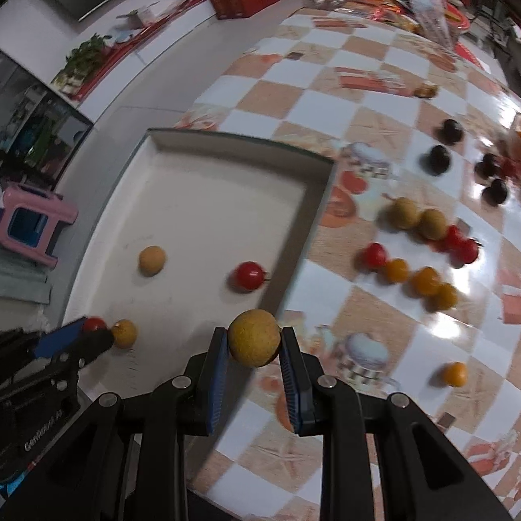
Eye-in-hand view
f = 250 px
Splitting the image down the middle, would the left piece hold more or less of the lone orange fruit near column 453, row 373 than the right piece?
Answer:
less
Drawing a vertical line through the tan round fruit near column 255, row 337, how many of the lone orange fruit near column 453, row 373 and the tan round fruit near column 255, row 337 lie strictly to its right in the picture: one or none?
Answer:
one
